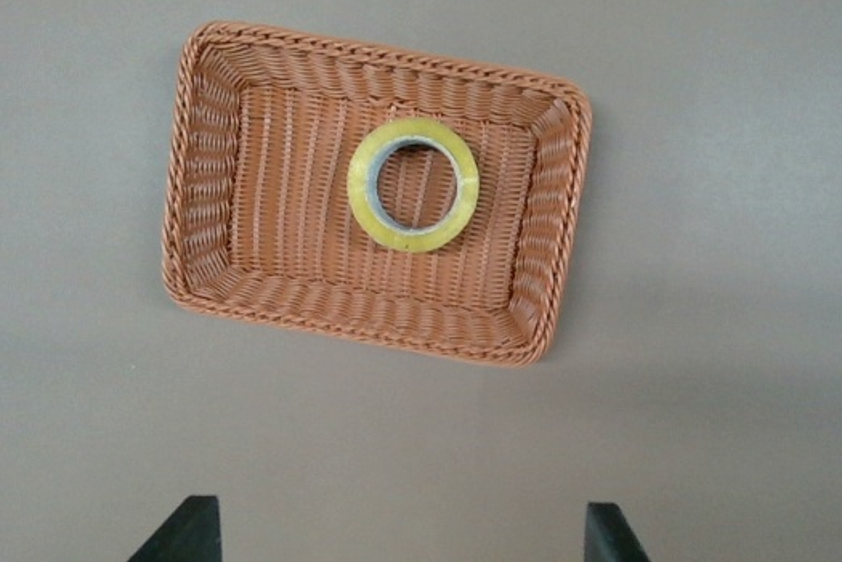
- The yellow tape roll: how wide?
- 11.1 centimetres
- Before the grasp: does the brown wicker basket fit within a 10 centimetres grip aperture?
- no
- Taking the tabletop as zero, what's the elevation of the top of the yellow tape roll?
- 5.8 centimetres
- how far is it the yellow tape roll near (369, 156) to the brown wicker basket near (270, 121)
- 11.7 centimetres
